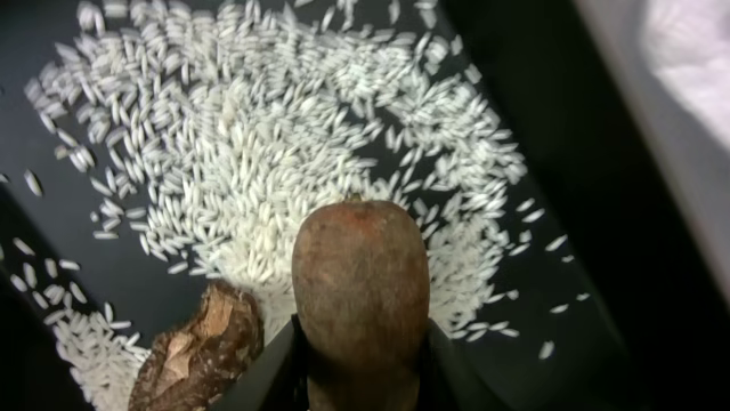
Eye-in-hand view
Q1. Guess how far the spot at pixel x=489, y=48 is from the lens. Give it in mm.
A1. roughly 123 millimeters

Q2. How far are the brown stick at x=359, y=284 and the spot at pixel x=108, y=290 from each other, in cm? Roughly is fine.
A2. roughly 9 centimeters

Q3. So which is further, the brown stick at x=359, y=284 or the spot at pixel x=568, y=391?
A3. the spot at pixel x=568, y=391

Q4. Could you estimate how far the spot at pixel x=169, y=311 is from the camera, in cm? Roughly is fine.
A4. roughly 12 centimeters

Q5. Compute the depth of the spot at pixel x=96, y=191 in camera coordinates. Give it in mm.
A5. roughly 116 millimeters

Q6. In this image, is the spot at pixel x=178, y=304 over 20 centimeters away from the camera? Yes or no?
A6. no

